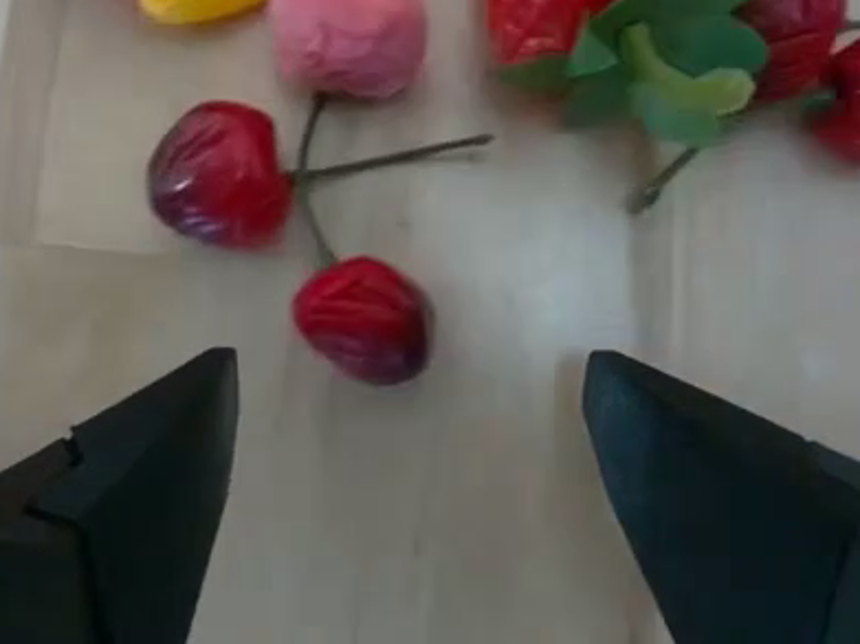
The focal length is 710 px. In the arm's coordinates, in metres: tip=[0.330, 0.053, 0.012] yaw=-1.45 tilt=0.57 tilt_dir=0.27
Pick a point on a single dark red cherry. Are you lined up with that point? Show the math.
Single dark red cherry: at (361, 319)
Spot straight below the gripper: (415, 380)
Offset right in the image: about -0.008 m
Offset up in the image: about 0.009 m
Image right, in the arm's axes = (cos(yaw), sin(yaw)) = (cos(-1.45), sin(-1.45)) = (0.121, -0.993)
Image up, in the arm's axes = (-sin(yaw), cos(yaw)) = (0.993, 0.121)
Move = offset right * image right + offset up * image up = -0.008 * (0.121, -0.993) + 0.009 * (0.993, 0.121) = (0.008, 0.009) m
New position = tip + move = (0.330, 0.053) + (0.008, 0.009) = (0.338, 0.062) m
Distance to move = sqrt(0.008^2 + 0.009^2) = 0.012 m
Lined up (within 0.02 m)? 0.012 < 0.02, so yes
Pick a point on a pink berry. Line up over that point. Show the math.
Pink berry: at (344, 16)
Spot straight below the gripper: (415, 380)
Offset right in the image: about -0.009 m
Offset up in the image: about 0.055 m
Image right, in the arm's axes = (cos(yaw), sin(yaw)) = (cos(-1.45), sin(-1.45)) = (0.121, -0.993)
Image up, in the arm's axes = (-sin(yaw), cos(yaw)) = (0.993, 0.121)
Move = offset right * image right + offset up * image up = -0.009 * (0.121, -0.993) + 0.055 * (0.993, 0.121) = (0.054, 0.016) m
New position = tip + move = (0.330, 0.053) + (0.054, 0.016) = (0.384, 0.069) m
Distance to move = sqrt(0.054^2 + 0.016^2) = 0.056 m
Lined up already (within 0.02 m)? 0.056 >= 0.02, so no
